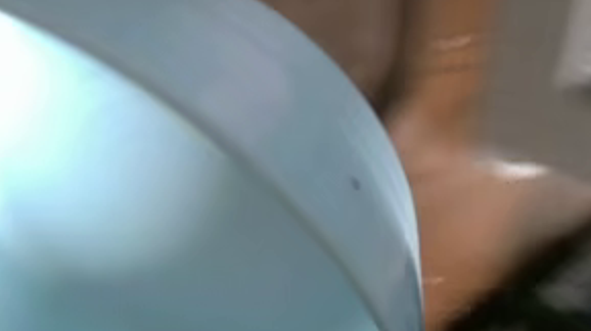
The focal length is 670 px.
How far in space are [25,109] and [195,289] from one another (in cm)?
5.0

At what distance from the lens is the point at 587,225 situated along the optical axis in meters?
0.60

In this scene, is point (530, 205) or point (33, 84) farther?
point (530, 205)

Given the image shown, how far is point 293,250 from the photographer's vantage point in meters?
0.14

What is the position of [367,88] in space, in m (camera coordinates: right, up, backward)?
(0.034, 0.036, -0.311)

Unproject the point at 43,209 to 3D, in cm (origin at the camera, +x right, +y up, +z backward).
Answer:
(-5.0, -0.9, -14.6)

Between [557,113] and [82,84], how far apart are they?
0.903 feet

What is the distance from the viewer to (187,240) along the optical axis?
0.481 feet

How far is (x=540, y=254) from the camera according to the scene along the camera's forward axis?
1.805ft

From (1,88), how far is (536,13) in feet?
0.90

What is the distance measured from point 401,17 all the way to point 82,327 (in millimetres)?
206

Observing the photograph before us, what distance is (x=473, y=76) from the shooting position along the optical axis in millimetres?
368

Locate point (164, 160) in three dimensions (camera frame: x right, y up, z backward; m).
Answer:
(-0.025, 0.001, -0.139)

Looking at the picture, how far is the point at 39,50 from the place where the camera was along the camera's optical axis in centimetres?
12.7

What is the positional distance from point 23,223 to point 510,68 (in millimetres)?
277

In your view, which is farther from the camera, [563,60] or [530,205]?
[530,205]

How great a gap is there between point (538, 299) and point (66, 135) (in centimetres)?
45.8

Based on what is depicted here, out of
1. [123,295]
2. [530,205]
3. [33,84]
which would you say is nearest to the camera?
[33,84]

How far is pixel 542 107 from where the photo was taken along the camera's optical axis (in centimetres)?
34.5

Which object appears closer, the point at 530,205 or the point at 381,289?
the point at 381,289

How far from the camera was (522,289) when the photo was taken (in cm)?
52.5

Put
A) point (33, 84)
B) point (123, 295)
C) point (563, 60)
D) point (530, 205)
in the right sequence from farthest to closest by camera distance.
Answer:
point (530, 205), point (563, 60), point (123, 295), point (33, 84)

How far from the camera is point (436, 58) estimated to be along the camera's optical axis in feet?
1.12
